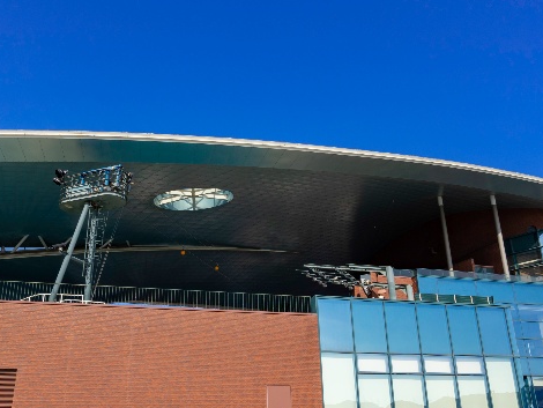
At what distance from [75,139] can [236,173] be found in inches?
333

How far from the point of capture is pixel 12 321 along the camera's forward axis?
61.3ft

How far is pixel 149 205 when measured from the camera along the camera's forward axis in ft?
106

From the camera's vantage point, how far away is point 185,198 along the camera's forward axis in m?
32.0

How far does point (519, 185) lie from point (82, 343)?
27.4m

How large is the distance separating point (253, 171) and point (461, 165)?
12513 millimetres

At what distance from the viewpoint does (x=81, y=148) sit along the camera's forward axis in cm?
2530

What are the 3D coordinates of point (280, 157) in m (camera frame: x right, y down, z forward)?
(0.52, -2.45, 26.83)

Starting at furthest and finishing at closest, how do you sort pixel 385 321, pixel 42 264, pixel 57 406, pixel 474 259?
pixel 42 264 > pixel 474 259 > pixel 385 321 > pixel 57 406

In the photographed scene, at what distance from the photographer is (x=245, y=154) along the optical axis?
2643 centimetres

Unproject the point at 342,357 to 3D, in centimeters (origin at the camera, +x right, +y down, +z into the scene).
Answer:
(315, 680, 2072)

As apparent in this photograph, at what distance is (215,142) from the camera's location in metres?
25.8

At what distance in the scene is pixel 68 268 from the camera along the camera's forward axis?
1691 inches

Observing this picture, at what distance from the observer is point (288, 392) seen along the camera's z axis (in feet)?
64.4

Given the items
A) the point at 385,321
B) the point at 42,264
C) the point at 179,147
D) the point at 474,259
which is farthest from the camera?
the point at 42,264

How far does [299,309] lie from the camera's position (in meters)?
23.7

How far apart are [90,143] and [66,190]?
10.3 feet

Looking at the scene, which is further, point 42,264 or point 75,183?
point 42,264

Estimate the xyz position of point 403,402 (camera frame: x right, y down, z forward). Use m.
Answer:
(5.82, 8.73, 20.23)

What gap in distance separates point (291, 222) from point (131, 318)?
17.6m

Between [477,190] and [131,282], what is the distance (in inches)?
1340

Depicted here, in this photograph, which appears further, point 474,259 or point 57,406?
point 474,259

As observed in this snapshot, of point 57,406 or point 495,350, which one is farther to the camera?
point 495,350
